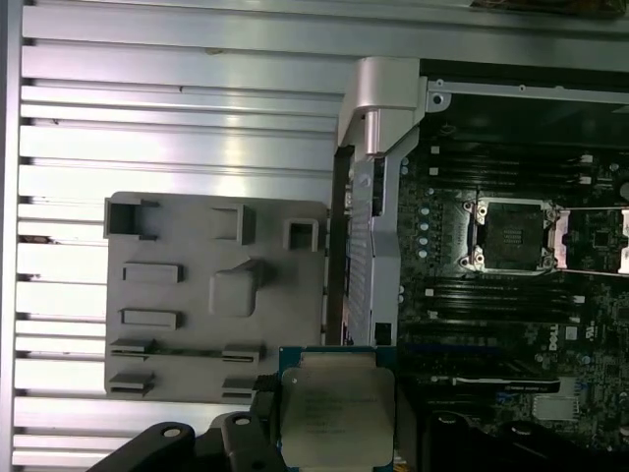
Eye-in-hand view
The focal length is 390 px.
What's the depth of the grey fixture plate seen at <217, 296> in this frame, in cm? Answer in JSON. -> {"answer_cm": 25.5}
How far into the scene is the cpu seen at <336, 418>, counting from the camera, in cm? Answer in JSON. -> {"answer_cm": 14.1}
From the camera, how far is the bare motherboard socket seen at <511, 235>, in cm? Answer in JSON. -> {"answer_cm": 38.4}
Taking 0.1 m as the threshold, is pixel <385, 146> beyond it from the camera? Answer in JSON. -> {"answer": true}
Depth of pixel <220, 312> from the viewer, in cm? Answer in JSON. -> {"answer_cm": 25.6}
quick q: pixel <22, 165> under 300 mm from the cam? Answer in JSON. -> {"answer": false}
